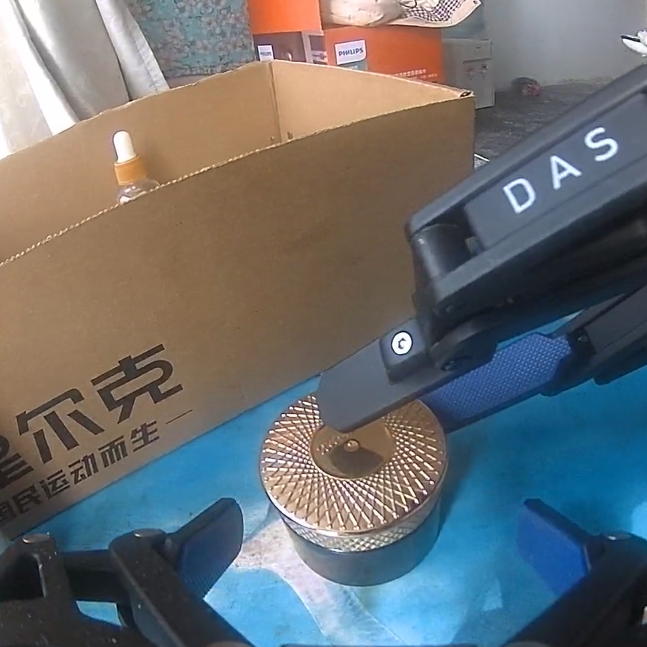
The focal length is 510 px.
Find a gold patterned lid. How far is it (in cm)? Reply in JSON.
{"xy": [360, 490], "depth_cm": 14.6}
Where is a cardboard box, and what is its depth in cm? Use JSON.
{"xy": [50, 336], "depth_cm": 15.1}
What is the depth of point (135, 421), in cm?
19.5
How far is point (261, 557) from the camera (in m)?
0.179
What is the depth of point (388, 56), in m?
1.261
